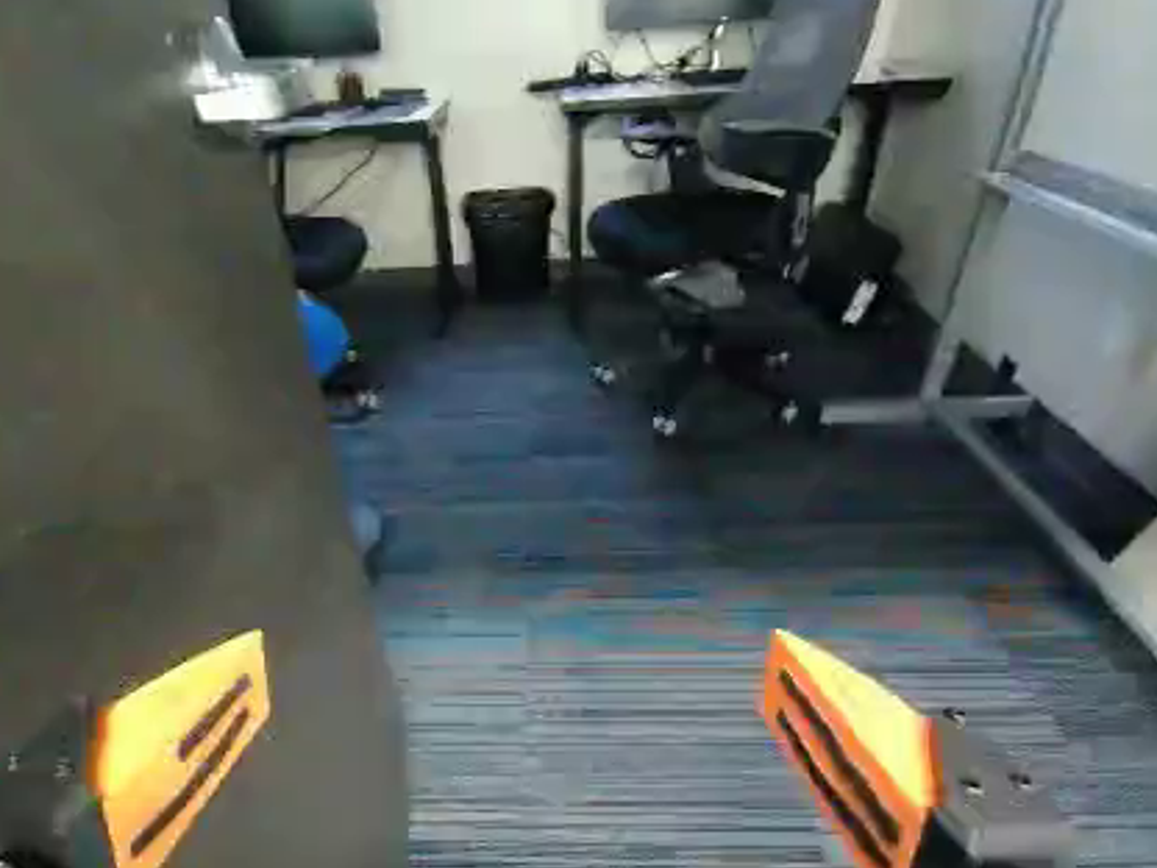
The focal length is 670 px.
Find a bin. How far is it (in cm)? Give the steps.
Location: (510, 221)
Opposite edges: (471, 243), (546, 243)
Span in the image = 546 − 471 = 75 px
Real span ≈ 30.8 cm
Depth = focal length × real span / span in the image = 670 × 30.8 / 75 = 275.1 cm
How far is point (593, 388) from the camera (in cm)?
216.1
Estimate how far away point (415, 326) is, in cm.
267.5
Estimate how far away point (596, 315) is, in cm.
263.8
